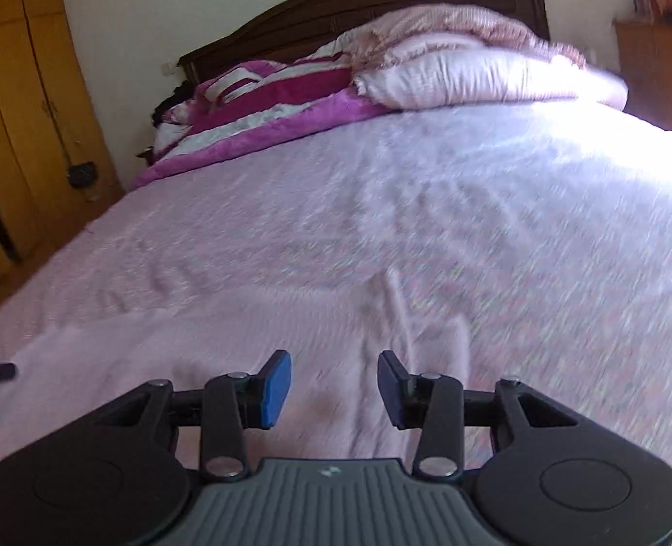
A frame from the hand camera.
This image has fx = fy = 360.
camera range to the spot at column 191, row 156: 4 ft.
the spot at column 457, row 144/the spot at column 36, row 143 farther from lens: The spot at column 36, row 143.
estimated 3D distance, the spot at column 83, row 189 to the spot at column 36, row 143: 2 ft.
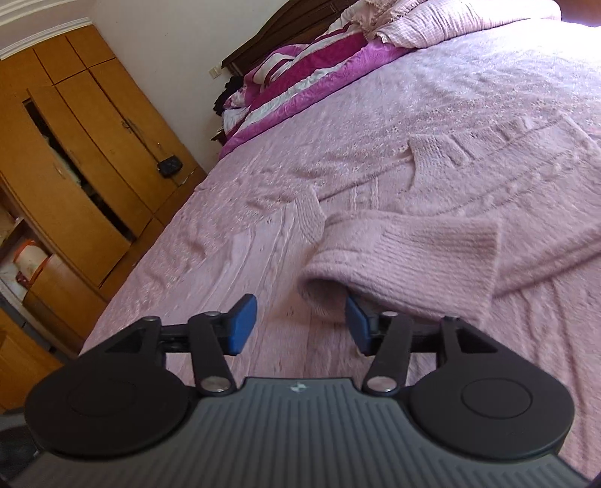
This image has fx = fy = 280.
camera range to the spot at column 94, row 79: 6 ft.
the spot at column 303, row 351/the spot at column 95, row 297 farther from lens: The spot at column 95, row 297.
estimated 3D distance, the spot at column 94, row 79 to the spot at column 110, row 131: 2 ft.
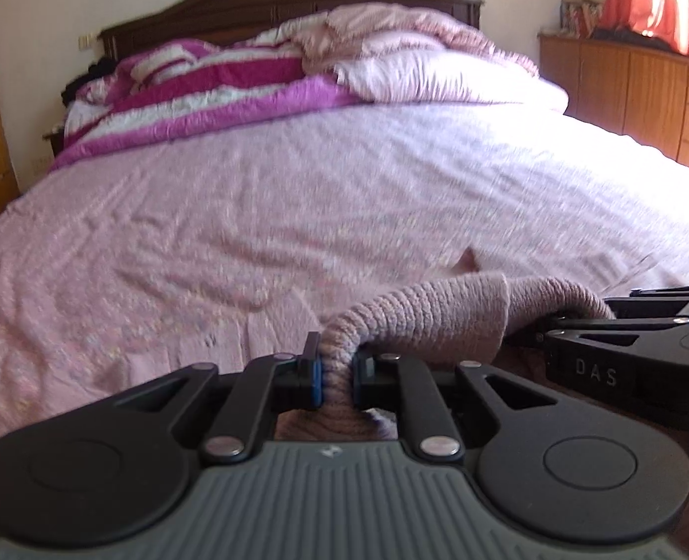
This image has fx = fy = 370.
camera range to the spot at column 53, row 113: 5 ft.
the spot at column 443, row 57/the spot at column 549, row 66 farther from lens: The spot at column 549, row 66.
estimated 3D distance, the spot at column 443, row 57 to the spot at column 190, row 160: 3 ft.
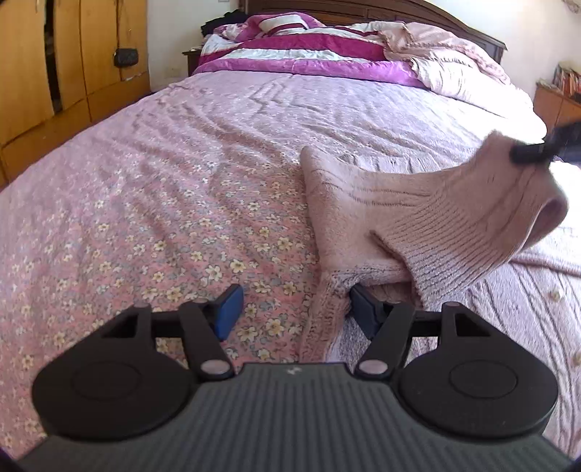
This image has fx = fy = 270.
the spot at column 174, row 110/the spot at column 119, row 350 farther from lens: The spot at column 174, row 110.
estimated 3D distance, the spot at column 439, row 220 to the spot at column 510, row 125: 4 ft.
